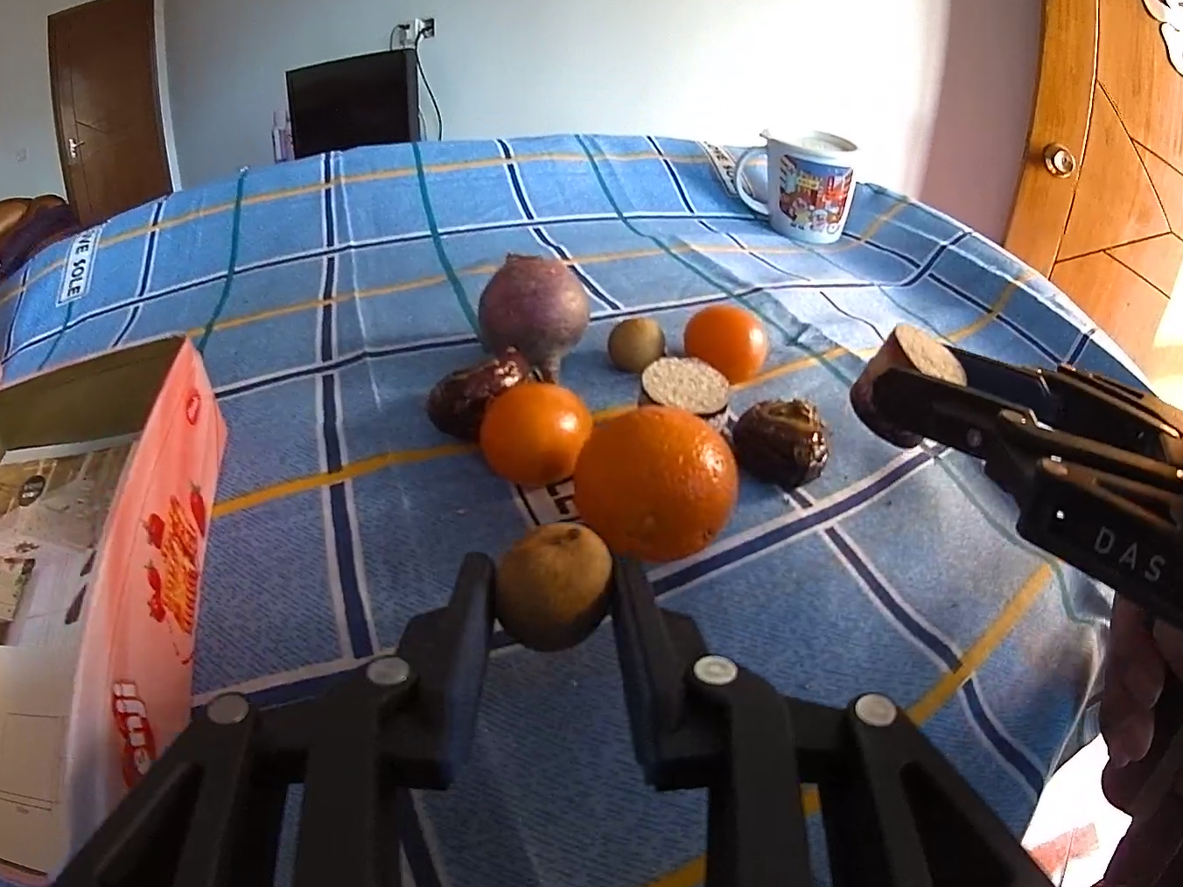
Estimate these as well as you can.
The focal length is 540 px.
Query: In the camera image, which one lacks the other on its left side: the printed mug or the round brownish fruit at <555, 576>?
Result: the round brownish fruit
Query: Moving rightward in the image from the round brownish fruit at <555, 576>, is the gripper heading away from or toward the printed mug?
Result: toward
